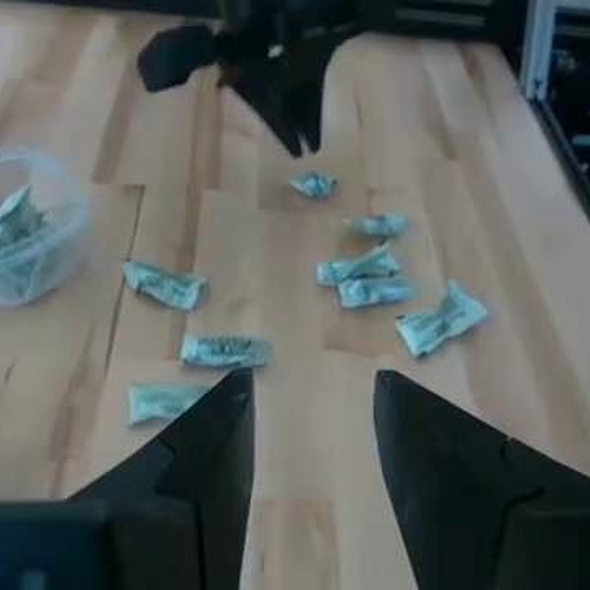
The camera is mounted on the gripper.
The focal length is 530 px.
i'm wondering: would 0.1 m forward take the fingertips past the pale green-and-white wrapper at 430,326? No
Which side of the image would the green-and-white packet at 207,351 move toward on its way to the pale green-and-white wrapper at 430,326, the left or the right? Right
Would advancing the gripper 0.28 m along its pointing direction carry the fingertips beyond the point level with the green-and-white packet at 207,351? Yes
